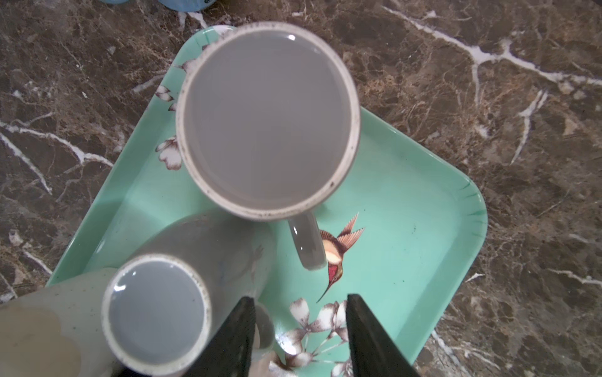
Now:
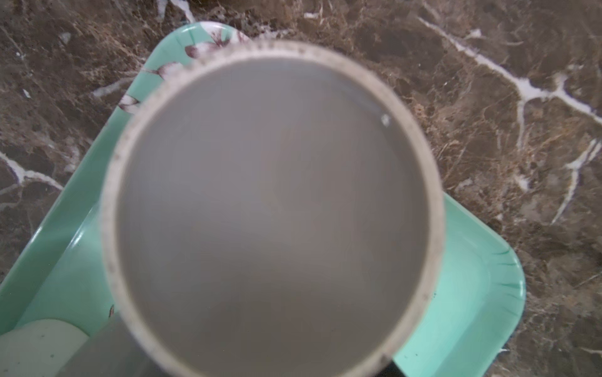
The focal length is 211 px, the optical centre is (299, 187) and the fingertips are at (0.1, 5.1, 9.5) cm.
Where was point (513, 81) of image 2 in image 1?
[466, 49]
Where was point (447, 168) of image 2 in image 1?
[417, 124]
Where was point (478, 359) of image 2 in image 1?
[453, 275]
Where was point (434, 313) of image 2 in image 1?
[416, 246]
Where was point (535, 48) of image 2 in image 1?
[482, 21]
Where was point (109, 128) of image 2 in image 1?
[149, 110]
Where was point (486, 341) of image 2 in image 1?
[459, 260]
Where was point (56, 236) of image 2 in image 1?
[111, 199]
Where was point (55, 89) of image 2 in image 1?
[104, 89]
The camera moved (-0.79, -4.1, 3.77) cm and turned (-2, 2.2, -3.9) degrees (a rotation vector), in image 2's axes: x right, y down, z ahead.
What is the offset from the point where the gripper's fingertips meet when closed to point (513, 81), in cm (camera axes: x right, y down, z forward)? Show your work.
In image 1: (466, 49)
Lens distortion: small
With the camera's turn undone = (466, 49) rotated by (2, -2.2, 3.9) degrees = (466, 54)
Shift in x = 466 - 513 = -47 px
Pixels from centre = 466 - 299 = 167 px
Depth = (focal length * move right - pixels from centre * move ahead) / shift = (211 * (-0.79) - 167 * 3.77) / (-47) = (-166.69 - 629.59) / (-47) = -796.28 / (-47) = 16.9 cm
Right of the camera ~ 17.2 cm
Down from the camera ~ -8.0 cm
From the fingertips = (right, down, depth) - fingertips = (17.2, -8.0, 16.9) - (0.1, 5.1, 9.5) = (17.1, -13.1, 7.4) cm
Between the fingers? no
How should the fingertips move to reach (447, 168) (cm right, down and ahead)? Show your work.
In image 1: (417, 124)
Lens distortion: small, but non-square pixels can throw off triangulation
Estimated depth ~ 16.4 cm
Right of the camera = (x - centre x) * depth / focal length = (447 - 299) * 16.4 / 211 = 11.5 cm
Down from the camera = (y - centre y) * depth / focal length = (168 - 187) * 16.4 / 211 = -1.5 cm
From the fingertips = (right, down, depth) - fingertips = (11.5, -1.5, 16.4) - (0.1, 5.1, 9.5) = (11.4, -6.6, 6.9) cm
Between the fingers? no
